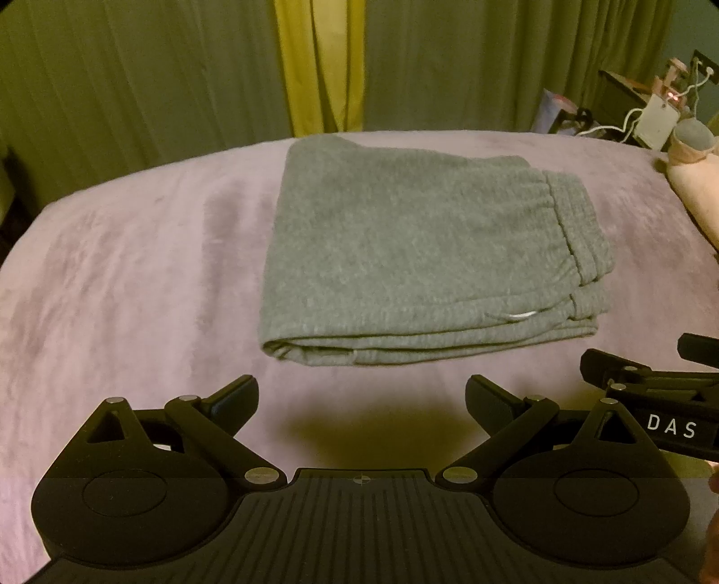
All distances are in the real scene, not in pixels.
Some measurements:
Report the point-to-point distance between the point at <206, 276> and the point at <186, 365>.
Estimated: 0.101 m.
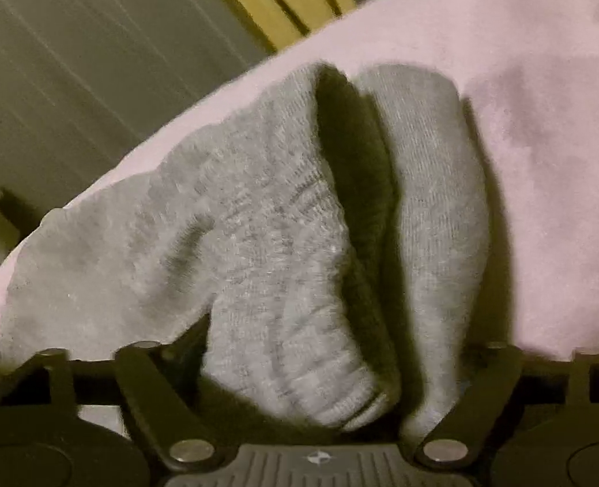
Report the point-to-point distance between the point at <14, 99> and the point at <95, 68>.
Estimated: 0.360 m.
